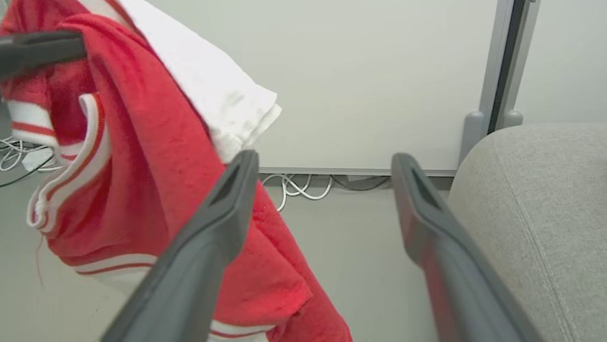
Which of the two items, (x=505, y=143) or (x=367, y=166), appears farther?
(x=367, y=166)

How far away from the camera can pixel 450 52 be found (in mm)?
644

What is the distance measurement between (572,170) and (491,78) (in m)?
0.39

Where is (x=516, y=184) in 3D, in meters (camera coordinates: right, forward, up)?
(0.237, 0.358, -0.016)

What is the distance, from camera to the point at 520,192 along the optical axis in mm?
349

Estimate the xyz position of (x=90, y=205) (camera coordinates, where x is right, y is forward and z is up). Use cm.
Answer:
(-10.0, 16.5, -1.6)

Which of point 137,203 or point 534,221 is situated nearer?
point 137,203

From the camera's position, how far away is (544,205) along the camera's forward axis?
0.32m

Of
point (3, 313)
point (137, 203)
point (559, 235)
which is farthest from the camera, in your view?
point (3, 313)

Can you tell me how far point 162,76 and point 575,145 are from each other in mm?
451

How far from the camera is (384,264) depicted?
0.71 meters

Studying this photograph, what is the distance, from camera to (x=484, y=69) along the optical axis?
25.66 inches

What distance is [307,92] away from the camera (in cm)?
75.2

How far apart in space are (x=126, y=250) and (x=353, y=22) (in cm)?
60.3

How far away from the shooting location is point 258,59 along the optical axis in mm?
727

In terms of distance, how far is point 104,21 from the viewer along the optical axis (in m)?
0.14

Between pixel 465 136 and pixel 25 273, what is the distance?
104.2 cm

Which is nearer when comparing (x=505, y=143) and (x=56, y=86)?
(x=56, y=86)

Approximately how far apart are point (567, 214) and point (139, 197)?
351 mm

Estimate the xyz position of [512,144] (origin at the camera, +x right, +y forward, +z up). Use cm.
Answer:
(27.5, 42.1, 3.4)

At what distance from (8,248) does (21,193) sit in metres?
0.26

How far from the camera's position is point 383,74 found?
697mm

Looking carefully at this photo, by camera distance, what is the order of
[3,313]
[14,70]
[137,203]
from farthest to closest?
[3,313]
[137,203]
[14,70]
